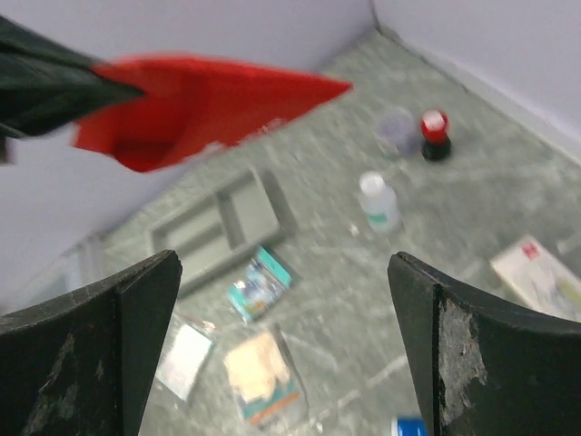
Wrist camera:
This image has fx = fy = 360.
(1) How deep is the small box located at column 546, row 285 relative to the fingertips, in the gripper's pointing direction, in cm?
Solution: 9.6 cm
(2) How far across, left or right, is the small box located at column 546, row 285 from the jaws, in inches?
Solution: Right by 10.3 in
